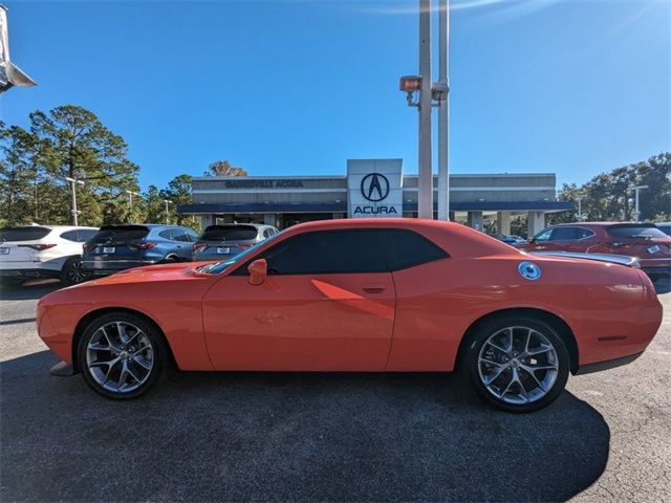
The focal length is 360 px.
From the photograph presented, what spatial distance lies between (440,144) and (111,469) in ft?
27.3

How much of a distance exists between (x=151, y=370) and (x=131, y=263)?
5.73 meters

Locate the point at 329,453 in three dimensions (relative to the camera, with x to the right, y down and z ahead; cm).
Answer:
(-4, 129, 232)

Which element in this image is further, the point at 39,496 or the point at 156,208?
the point at 156,208

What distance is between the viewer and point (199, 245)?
7684 millimetres

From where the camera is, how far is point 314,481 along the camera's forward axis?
2072mm

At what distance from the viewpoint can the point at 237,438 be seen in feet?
8.13

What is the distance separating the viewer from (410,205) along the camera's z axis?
23828mm

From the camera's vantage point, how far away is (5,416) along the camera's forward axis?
2785 millimetres

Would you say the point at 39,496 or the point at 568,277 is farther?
the point at 568,277

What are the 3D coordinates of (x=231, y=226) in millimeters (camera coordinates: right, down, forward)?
(-2298, -543, 7965)

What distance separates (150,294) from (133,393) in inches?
32.4

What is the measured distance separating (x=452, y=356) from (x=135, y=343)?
8.52 ft

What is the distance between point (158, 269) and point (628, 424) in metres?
4.27

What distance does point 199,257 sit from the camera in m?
7.61

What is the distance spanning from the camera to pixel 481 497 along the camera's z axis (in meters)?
1.96

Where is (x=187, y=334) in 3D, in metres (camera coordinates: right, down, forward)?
(-1.19, 0.67, 2.89)

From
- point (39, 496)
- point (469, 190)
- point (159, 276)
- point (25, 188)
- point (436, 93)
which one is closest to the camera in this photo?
point (39, 496)

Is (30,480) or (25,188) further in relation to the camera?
(25,188)

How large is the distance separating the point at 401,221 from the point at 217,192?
936 inches

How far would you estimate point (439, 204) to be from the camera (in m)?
8.02

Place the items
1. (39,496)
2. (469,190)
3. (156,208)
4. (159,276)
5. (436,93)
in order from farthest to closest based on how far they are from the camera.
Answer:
(156,208) > (469,190) > (436,93) > (159,276) > (39,496)

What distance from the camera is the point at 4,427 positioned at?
104 inches
